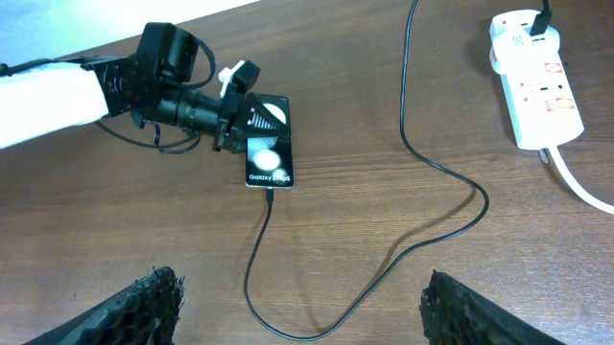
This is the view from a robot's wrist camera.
the white plug adapter at [525, 60] horizontal side vs hand = right
fingertip plane to the white plug adapter at [525, 60] = 347 mm
